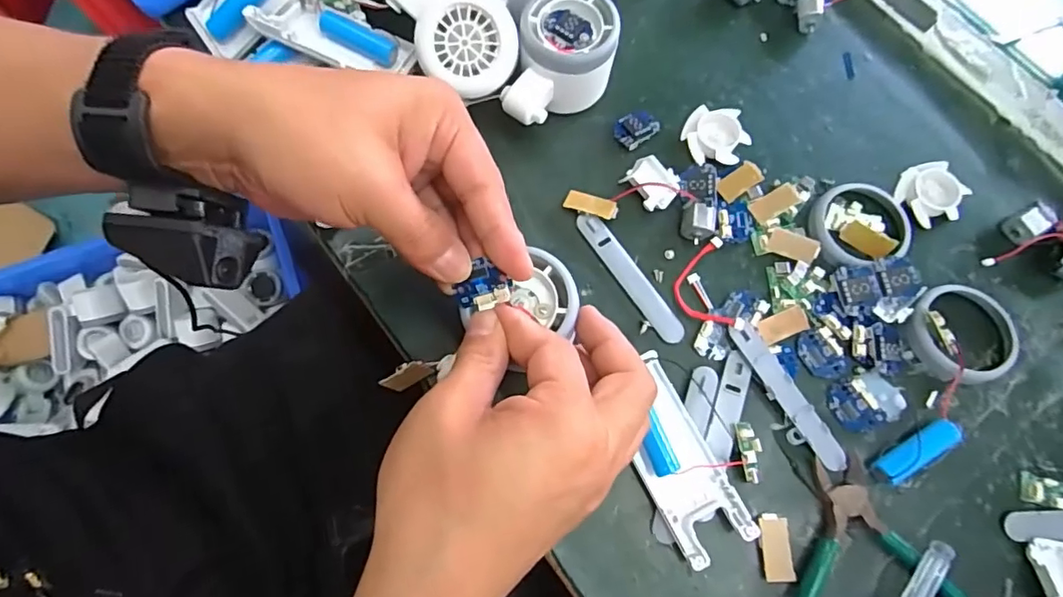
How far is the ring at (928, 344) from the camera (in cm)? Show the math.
Opposite edges: (903, 333), (1018, 333)
Physical size ≈ 6.6 cm
Apparent size = 1018 − 903 = 115 px
Focal length ≈ 540 px
Distance = focal length × physical size ÷ apparent size = 540 × 6.6 ÷ 115 = 31.0 cm
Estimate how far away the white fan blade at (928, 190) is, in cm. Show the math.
Opposite edges: (908, 168), (958, 219)
Physical size ≈ 4.6 cm
Apparent size = √((958 − 908)² + (219 − 168)²) = 71 px
Distance = focal length × physical size ÷ apparent size = 540 × 4.6 ÷ 71 = 35.0 cm
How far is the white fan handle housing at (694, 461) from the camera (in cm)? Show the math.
Opposite edges: (642, 354), (748, 541)
Physical size ≈ 11.5 cm
Apparent size = √((748 − 642)² + (541 − 354)²) = 215 px
Distance = focal length × physical size ÷ apparent size = 540 × 11.5 ÷ 215 = 28.9 cm
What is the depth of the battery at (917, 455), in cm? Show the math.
Opposite edges: (881, 475), (958, 425)
Physical size ≈ 4.9 cm
Apparent size = √((958 − 881)² + (475 − 425)²) = 92 px
Distance = focal length × physical size ÷ apparent size = 540 × 4.9 ÷ 92 = 28.8 cm
